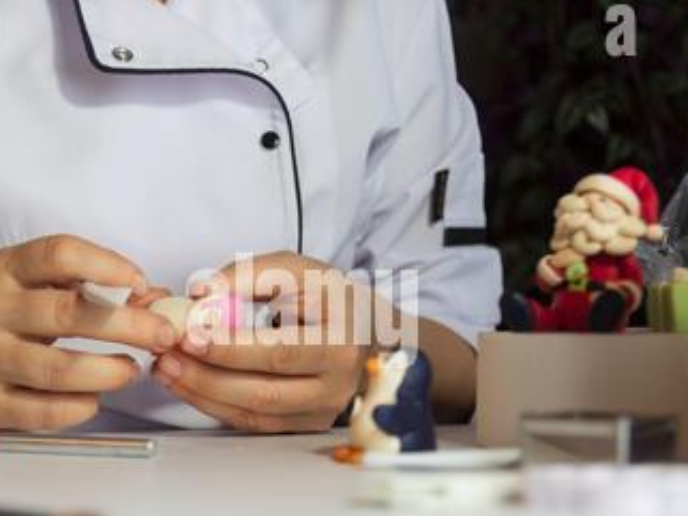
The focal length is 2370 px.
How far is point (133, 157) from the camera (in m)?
1.273
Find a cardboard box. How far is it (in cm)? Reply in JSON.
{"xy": [592, 384], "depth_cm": 104.0}
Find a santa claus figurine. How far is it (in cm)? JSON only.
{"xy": [592, 258], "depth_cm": 107.5}
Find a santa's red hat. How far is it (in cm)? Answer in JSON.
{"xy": [626, 191], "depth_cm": 106.4}
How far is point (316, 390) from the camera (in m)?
1.151
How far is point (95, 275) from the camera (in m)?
1.056
